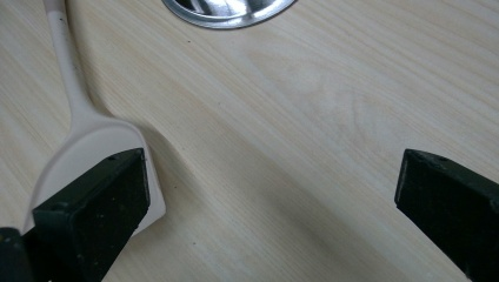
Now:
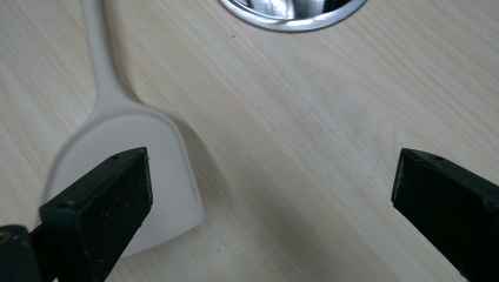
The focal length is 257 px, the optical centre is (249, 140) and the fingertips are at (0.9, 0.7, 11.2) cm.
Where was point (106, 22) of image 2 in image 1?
[78, 51]
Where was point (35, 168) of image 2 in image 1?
[26, 186]
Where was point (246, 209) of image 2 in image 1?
[216, 201]
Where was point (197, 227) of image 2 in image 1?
[171, 223]
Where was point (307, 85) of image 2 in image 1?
[262, 73]
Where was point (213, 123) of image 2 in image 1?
[178, 124]
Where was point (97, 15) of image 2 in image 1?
[66, 46]
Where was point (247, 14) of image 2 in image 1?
[199, 19]
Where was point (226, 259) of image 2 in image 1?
[202, 251]
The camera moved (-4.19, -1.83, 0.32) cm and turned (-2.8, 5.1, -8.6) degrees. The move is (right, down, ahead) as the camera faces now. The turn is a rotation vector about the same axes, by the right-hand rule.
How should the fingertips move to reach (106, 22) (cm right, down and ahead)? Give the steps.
In image 1: (78, 51)
Lens distortion: small
Without the rotation = (78, 51) rotated by (2.8, -5.1, 8.6) degrees = (57, 2)
Disparity in x = 57 - 106 = -49 px
Pixels from centre = 57 - 249 = -192 px
Depth = (focal length * move right - pixels from centre * move ahead) / disparity = (257 * (-4.19) - (-192) * 0.32) / (-49) = (-1076.83 - (-61.44)) / (-49) = -1015.39 / (-49) = 20.7 cm
Right of the camera ~ -11.5 cm
Down from the camera ~ -9.7 cm
From the fingertips = (right, down, depth) - fingertips = (-11.5, -9.7, 20.7) - (0.9, 0.7, 11.2) = (-12.4, -10.4, 9.5) cm
Between the fingers? no
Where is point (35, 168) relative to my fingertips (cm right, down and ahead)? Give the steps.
In image 1: (26, 186)
Lens distortion: small
Without the rotation = (26, 186) rotated by (2.8, -5.1, 8.6) degrees = (-20, 138)
Disparity in x = -20 - 35 = -55 px
Pixels from centre = -20 - 249 = -269 px
Depth = (focal length * move right - pixels from centre * move ahead) / disparity = (257 * (-4.19) - (-269) * 0.32) / (-55) = (-1076.83 - (-86.08)) / (-55) = -990.75 / (-55) = 18.0 cm
Right of the camera = (x - centre x) * depth / focal length = (35 - 249) * 18.0 / 257 = -15.0 cm
Down from the camera = (y - centre y) * depth / focal length = (168 - 140) * 18.0 / 257 = 2.0 cm
From the fingertips = (right, down, depth) - fingertips = (-15.0, 2.0, 18.0) - (0.9, 0.7, 11.2) = (-15.9, 1.3, 6.8) cm
Between the fingers? no
